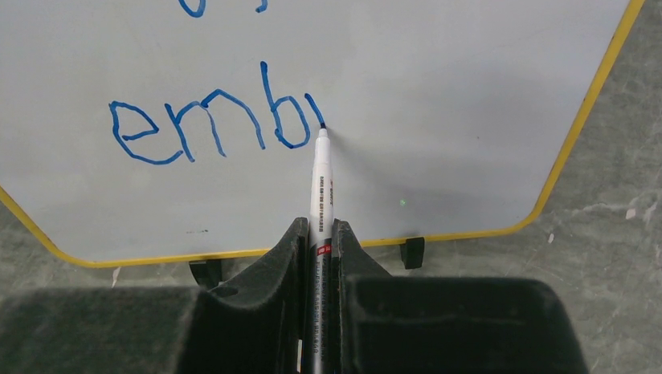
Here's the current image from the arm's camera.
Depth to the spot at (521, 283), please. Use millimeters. Approximately 35mm
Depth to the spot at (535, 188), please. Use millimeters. Approximately 231mm
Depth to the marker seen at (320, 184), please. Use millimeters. Approximately 153mm
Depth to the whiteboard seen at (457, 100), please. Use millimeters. Approximately 185mm
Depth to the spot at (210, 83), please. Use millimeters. Approximately 173mm
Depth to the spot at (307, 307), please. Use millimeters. Approximately 109mm
